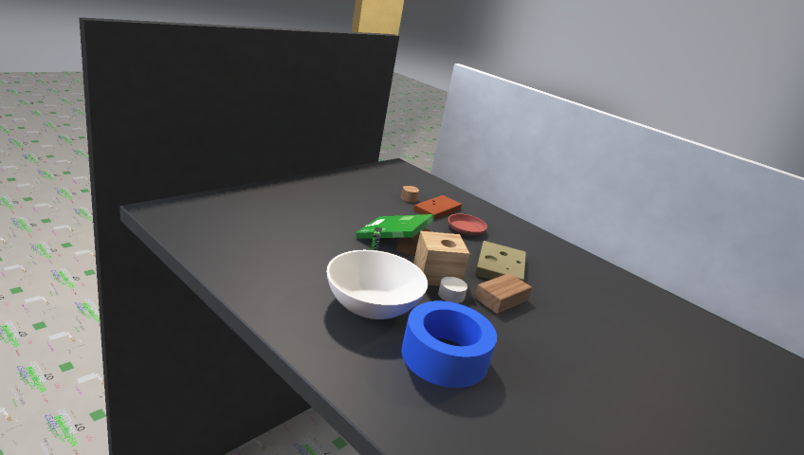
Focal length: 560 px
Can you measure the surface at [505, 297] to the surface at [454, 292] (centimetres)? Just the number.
8
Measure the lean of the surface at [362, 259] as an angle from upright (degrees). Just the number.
20
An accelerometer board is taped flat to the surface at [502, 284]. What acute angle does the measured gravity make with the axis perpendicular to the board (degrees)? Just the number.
0
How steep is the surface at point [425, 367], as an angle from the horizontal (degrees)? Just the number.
90
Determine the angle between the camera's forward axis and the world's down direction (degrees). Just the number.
64
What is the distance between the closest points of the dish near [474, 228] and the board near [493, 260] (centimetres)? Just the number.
4
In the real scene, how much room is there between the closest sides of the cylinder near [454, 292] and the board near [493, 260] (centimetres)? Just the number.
7
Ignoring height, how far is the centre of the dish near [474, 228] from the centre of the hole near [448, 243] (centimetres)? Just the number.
21
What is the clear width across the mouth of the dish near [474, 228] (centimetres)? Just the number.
7
